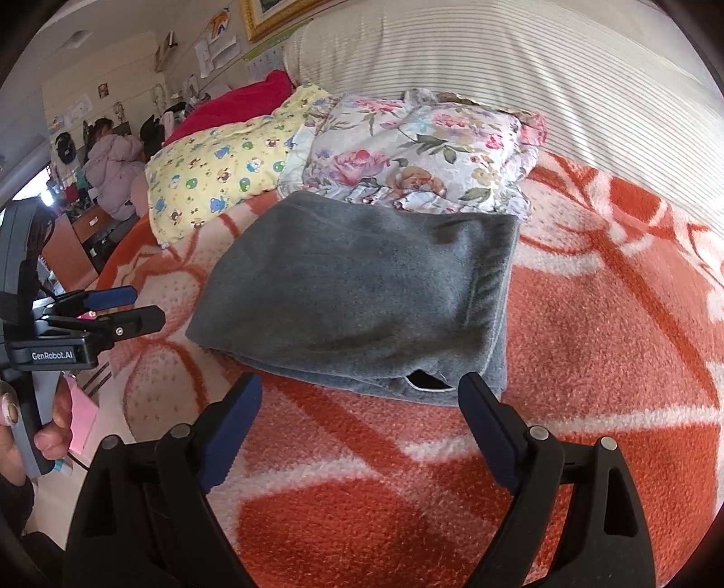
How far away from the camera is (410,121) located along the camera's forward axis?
40.1 cm

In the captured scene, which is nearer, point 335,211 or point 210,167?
point 335,211

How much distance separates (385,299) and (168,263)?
0.458 meters

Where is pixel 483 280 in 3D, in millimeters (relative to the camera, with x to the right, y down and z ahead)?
(100, -14, 210)

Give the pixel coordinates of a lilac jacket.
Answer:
(113, 168)

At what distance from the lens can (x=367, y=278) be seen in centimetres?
24.1

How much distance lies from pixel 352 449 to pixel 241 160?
524 mm

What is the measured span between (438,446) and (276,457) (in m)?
0.131

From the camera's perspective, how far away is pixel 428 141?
378mm

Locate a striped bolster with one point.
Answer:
(521,68)

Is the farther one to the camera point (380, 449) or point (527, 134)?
point (527, 134)

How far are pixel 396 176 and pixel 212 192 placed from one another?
34.6 centimetres

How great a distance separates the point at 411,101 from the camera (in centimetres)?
46.0

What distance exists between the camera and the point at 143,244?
53.0 centimetres

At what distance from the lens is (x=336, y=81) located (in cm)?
52.4

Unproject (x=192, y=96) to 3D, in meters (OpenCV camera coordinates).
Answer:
(-1.228, -1.481, 1.350)

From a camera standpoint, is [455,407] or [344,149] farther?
[344,149]

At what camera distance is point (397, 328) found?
0.658 feet

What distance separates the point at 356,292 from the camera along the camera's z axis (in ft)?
0.765
